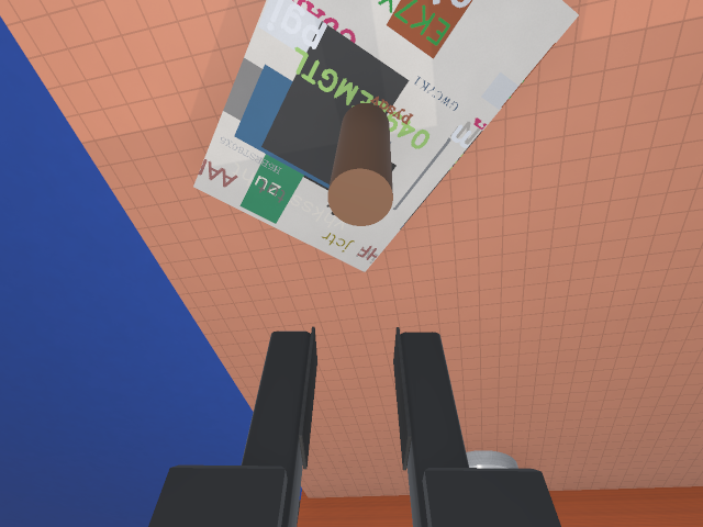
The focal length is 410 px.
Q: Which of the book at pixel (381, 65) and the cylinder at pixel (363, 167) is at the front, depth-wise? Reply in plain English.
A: The cylinder is closest.
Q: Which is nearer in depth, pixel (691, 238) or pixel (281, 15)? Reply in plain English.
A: Pixel (281, 15), by the look of it.
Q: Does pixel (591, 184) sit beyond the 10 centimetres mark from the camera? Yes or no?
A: Yes
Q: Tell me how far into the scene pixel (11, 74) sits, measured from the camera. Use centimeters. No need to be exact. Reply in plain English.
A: Pixel (11, 74) sits about 98 centimetres away.
